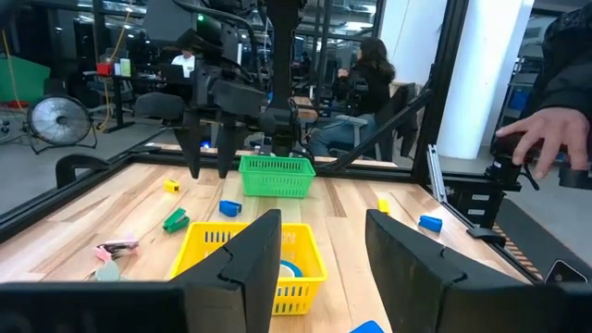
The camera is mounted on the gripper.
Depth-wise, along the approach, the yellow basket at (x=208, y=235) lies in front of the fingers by 9 inches.
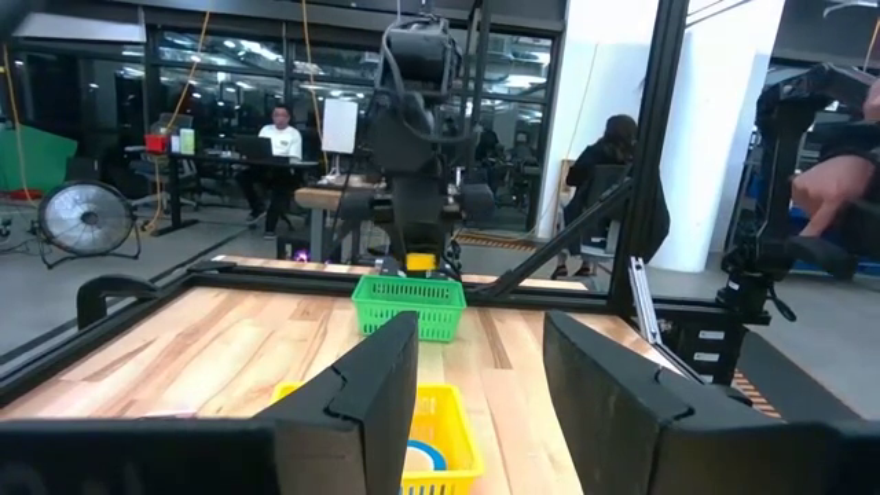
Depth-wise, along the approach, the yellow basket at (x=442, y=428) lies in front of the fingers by 8 inches.
